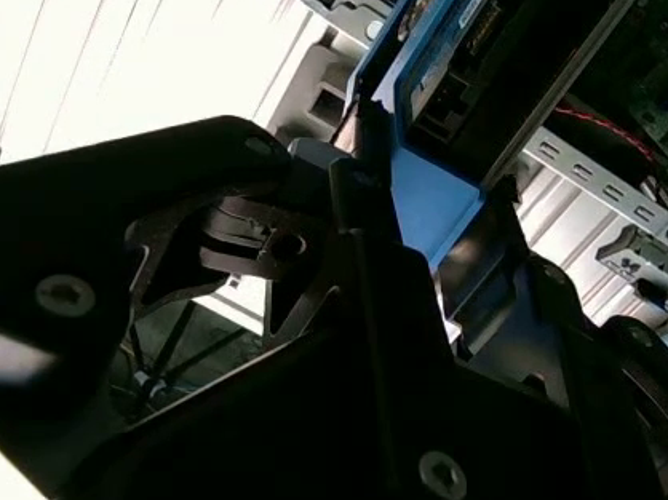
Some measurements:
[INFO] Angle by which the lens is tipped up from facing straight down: 33°
